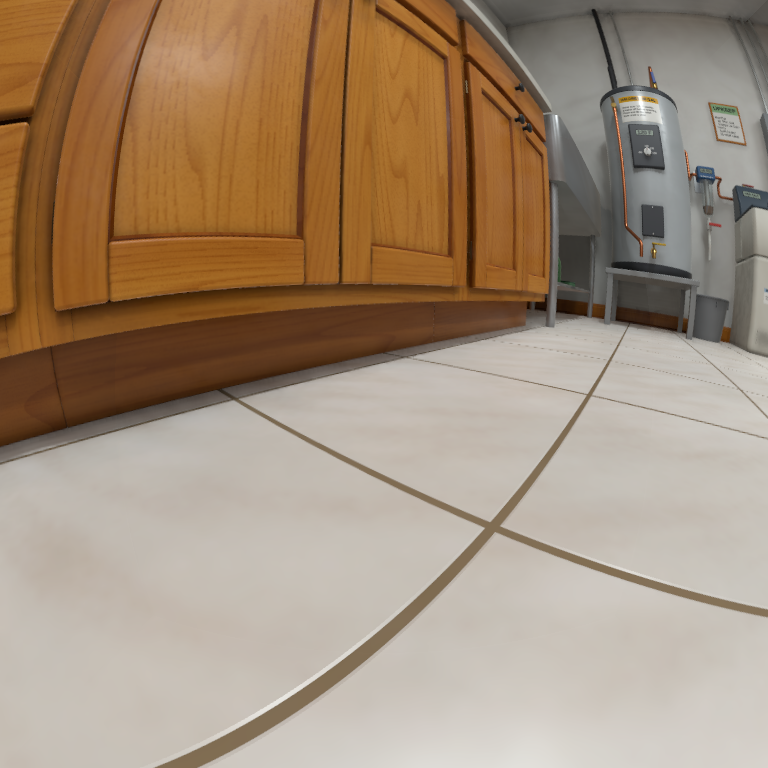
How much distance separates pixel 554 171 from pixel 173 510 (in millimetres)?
1435

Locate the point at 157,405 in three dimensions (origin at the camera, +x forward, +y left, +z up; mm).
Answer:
(351, 274, -26)

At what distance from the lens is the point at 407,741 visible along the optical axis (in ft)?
0.21

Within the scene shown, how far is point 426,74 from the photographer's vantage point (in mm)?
455

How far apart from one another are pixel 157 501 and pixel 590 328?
61.88 inches

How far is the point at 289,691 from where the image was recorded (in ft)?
0.27

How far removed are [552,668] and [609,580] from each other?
61mm

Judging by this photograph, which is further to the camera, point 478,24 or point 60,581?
point 478,24

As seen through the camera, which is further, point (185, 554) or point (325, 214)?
point (325, 214)

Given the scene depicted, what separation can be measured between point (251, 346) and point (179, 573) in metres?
0.35

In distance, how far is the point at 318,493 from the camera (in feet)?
0.68

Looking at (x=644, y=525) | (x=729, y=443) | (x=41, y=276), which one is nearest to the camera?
(x=644, y=525)

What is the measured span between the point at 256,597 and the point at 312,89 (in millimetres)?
500

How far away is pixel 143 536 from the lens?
14.8 centimetres

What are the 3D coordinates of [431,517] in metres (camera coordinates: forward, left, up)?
(0.186, -0.027, -0.077)

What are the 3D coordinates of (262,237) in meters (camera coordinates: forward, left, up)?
(0.331, 0.131, 0.158)

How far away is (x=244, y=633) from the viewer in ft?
0.34

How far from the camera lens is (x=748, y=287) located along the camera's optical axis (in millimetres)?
1041

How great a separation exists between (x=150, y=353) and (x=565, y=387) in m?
0.54

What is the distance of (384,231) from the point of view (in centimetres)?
47.2

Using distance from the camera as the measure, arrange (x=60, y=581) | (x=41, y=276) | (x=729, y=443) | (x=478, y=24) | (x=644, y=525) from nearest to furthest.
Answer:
(x=60, y=581), (x=644, y=525), (x=41, y=276), (x=729, y=443), (x=478, y=24)

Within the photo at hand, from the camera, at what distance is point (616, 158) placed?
135.2 centimetres

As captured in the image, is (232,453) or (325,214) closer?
(232,453)
